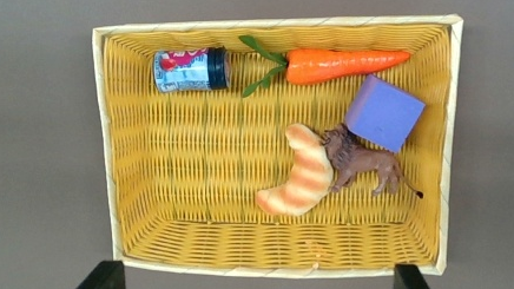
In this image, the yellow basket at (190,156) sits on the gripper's left.
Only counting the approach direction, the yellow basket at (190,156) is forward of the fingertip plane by 40.4 cm.
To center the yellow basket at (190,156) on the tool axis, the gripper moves 11.5 cm to the left and 4.7 cm down.
